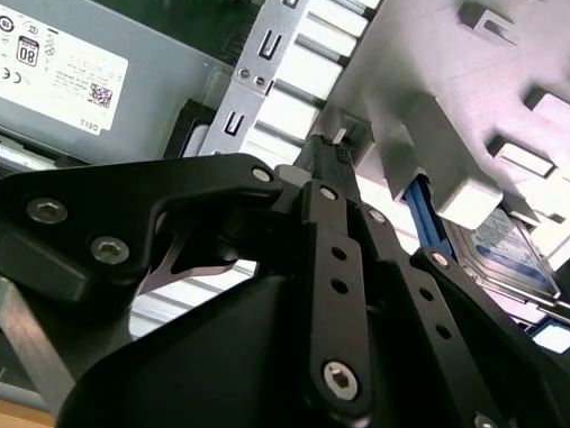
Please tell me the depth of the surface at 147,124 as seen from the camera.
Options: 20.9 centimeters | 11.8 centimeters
20.9 centimeters

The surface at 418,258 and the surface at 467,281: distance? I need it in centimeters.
1.4 centimeters

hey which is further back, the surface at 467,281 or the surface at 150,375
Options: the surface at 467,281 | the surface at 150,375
the surface at 467,281

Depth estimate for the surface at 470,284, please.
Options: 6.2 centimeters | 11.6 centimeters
11.6 centimeters

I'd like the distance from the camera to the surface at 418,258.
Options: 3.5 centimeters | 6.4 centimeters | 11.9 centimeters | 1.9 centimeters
11.9 centimeters

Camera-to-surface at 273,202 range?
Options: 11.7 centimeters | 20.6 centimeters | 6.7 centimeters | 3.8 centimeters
11.7 centimeters

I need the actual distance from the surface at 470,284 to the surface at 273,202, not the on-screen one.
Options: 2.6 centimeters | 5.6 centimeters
5.6 centimeters

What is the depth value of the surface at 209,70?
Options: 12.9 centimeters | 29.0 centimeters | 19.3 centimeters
19.3 centimeters

